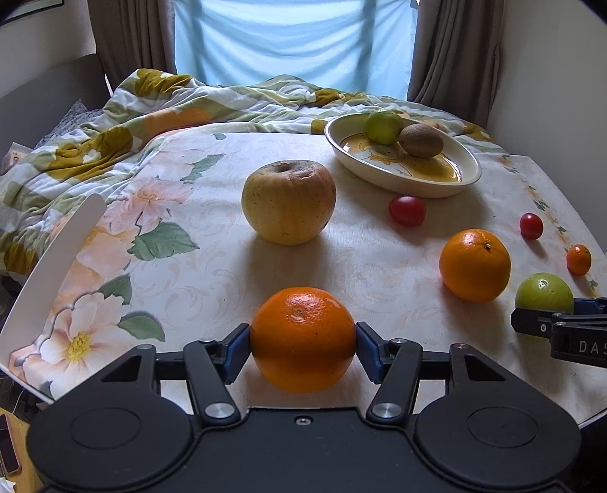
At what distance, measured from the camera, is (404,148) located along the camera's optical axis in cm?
31.3

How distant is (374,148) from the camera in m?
0.34

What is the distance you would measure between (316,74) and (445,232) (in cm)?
140.8

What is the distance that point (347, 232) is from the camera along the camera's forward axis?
236 mm

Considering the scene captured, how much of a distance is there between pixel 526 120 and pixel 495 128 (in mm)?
248

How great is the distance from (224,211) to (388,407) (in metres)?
0.23

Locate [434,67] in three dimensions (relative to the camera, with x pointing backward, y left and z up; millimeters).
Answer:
(-1018, -638, 960)

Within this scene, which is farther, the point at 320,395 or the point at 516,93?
the point at 516,93

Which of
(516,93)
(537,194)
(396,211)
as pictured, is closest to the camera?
(396,211)

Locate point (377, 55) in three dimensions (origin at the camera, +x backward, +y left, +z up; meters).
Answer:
(-1.156, -0.389, 1.106)

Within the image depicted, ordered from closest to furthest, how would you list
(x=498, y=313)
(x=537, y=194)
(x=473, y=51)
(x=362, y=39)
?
(x=498, y=313)
(x=537, y=194)
(x=473, y=51)
(x=362, y=39)

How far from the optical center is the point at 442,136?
0.33m

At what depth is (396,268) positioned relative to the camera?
211 millimetres

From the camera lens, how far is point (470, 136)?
2.890ft

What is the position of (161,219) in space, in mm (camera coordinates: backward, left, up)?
(-242, 134, 43)

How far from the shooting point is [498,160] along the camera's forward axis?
38.4cm

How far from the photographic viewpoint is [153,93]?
79.9 cm

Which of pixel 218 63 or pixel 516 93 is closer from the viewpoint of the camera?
pixel 516 93

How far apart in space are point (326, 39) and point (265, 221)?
145.8 centimetres

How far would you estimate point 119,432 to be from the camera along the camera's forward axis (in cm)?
4.5

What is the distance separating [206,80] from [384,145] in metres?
1.43

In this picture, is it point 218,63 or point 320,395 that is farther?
point 218,63

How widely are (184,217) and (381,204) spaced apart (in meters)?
0.19
